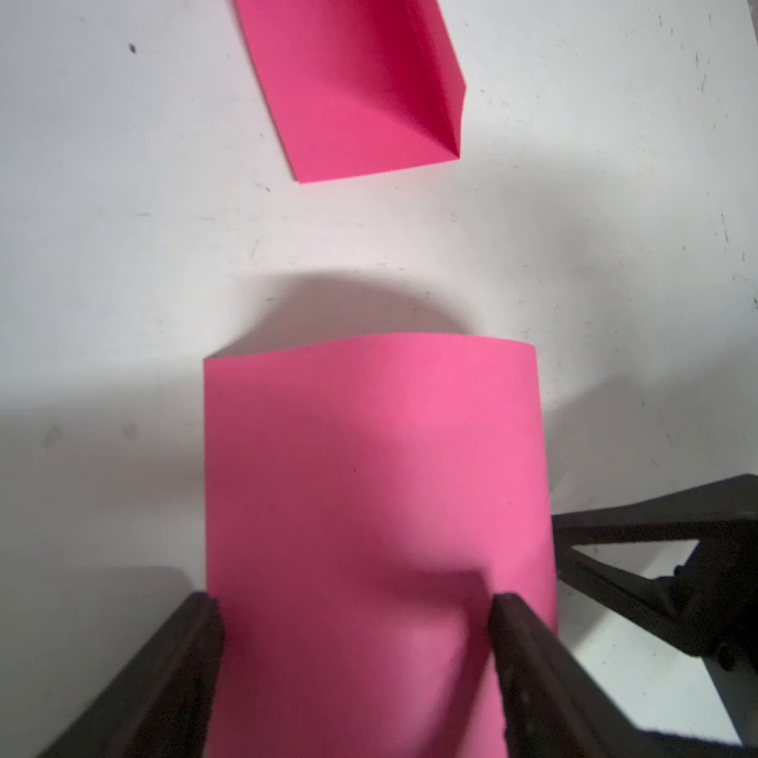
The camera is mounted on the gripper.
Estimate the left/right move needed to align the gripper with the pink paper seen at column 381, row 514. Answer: 0.5 cm right
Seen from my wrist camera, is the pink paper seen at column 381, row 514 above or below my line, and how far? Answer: 2.6 cm up
